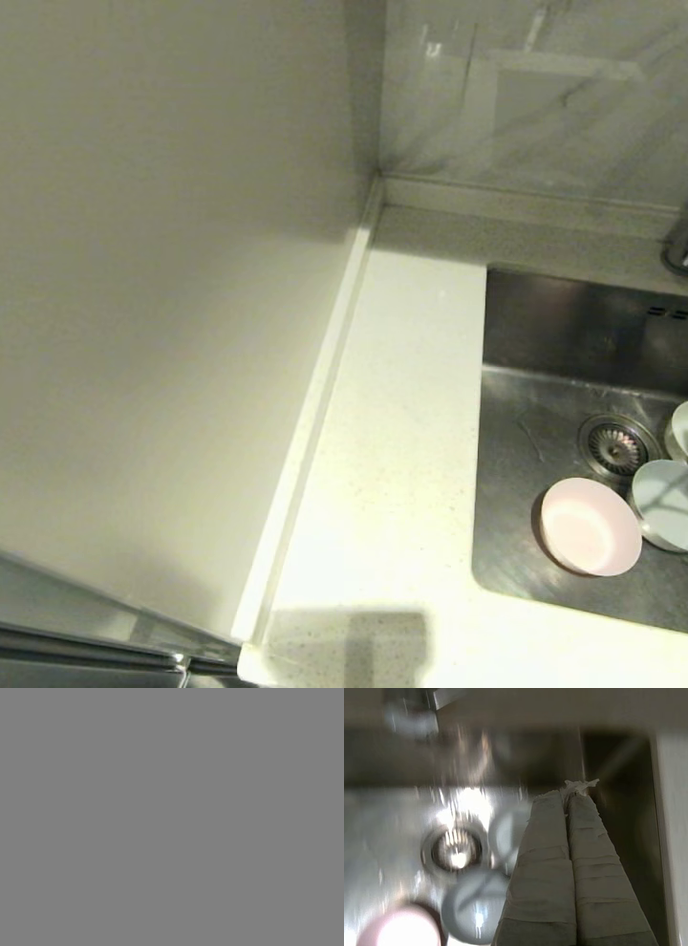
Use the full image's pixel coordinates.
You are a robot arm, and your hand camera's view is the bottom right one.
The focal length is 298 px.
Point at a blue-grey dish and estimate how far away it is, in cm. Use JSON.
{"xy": [473, 907], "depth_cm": 48.3}
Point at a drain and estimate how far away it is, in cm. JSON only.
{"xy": [454, 851], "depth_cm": 50.1}
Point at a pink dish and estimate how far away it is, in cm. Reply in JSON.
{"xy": [398, 938], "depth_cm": 46.5}
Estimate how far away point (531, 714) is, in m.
0.318
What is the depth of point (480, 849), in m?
0.505
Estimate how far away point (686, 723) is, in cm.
33.3
